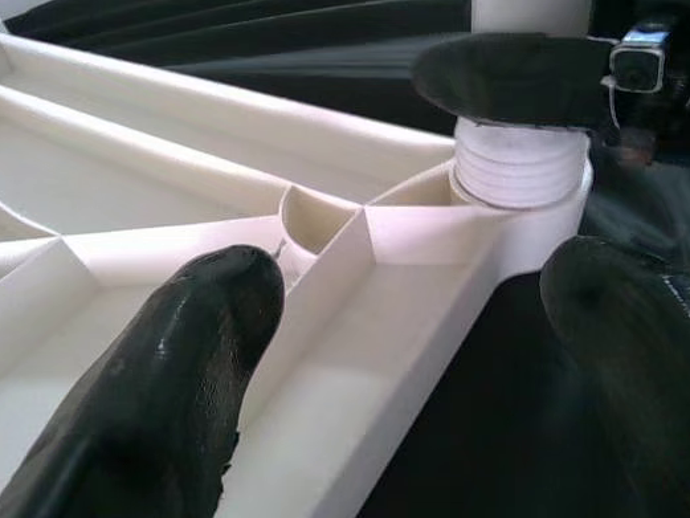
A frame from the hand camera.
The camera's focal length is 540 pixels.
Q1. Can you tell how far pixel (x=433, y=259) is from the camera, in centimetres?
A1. The depth is 21 centimetres.

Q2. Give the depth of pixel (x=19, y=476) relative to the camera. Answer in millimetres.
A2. Pixel (x=19, y=476) sits about 59 millimetres away.

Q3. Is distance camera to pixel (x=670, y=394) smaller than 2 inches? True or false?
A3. false

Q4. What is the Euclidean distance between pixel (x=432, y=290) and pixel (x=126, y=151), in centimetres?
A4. That's roughly 21 centimetres.

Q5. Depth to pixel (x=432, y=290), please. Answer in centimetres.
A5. Pixel (x=432, y=290) sits about 20 centimetres away.

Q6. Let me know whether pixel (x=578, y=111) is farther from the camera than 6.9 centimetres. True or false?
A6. true

